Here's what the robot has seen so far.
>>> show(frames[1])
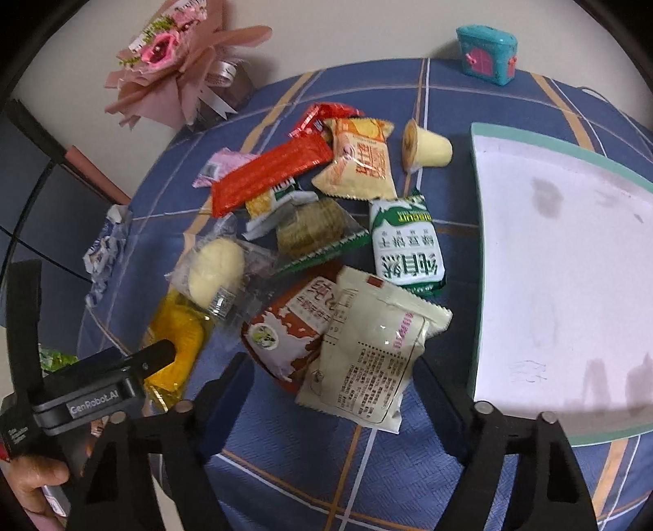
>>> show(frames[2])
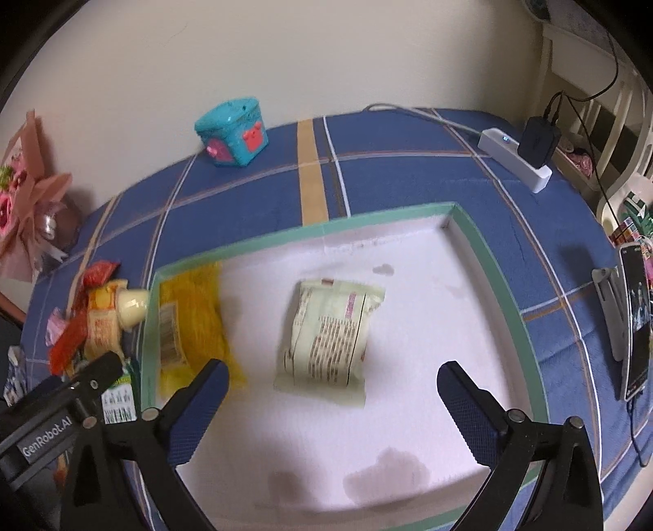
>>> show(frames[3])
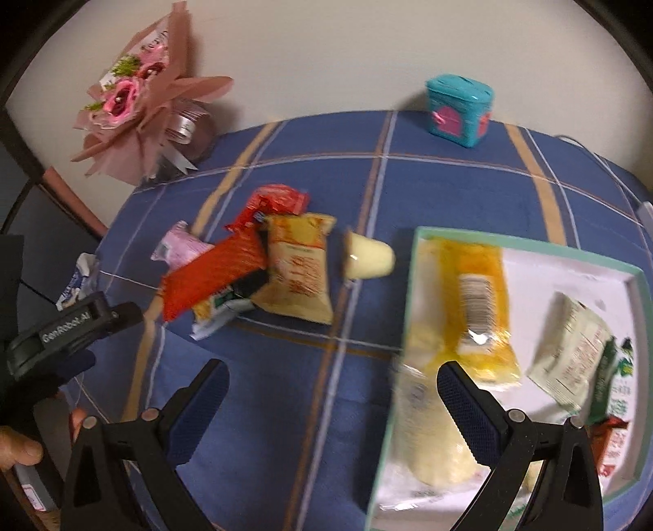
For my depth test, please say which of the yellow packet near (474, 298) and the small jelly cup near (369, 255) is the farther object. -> It would be the small jelly cup.
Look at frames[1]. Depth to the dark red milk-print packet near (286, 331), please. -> About 14.1 centimetres.
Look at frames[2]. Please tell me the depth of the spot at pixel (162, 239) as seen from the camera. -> Somewhere near 26.2 centimetres.
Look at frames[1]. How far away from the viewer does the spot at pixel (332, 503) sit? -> 11.8 centimetres from the camera.
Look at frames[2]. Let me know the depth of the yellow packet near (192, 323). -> Somewhere near 15.7 centimetres.
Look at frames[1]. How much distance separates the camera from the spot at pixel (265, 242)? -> Somewhere near 21.3 centimetres.
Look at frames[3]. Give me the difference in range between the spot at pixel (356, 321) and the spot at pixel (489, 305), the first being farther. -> 6.8 centimetres behind.
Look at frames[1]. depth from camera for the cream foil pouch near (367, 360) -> Approximately 12.2 centimetres.
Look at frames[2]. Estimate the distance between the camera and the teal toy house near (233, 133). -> It's about 26.2 centimetres away.
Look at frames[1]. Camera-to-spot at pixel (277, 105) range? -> 33.3 centimetres, roughly.
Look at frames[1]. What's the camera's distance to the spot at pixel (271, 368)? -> Maybe 13.3 centimetres.
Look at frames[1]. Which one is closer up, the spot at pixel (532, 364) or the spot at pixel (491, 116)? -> I'd say the spot at pixel (532, 364).
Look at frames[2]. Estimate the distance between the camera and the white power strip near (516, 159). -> It's 23.5 centimetres away.
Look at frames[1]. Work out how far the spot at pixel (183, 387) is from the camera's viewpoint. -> The spot at pixel (183, 387) sits about 18.4 centimetres away.
